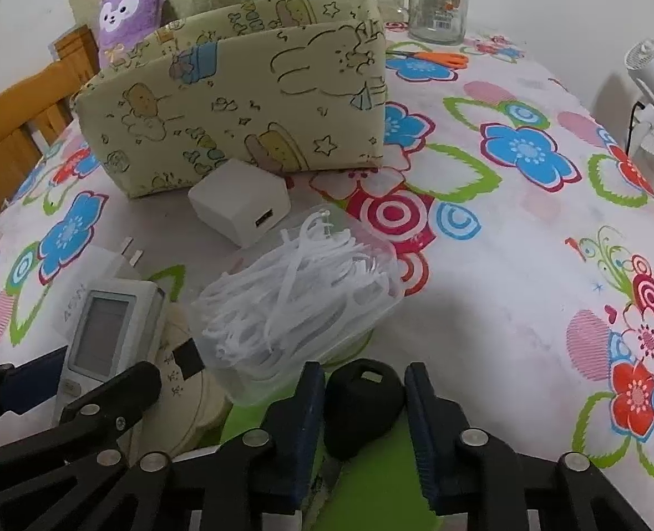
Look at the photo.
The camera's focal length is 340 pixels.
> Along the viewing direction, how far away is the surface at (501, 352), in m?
0.133 metres
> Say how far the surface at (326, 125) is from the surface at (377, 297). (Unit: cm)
10.3 centimetres
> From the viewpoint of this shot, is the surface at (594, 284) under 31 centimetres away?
yes
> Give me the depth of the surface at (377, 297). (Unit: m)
0.144 metres
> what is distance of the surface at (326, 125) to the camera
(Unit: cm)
18.2 centimetres
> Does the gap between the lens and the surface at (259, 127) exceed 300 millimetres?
no
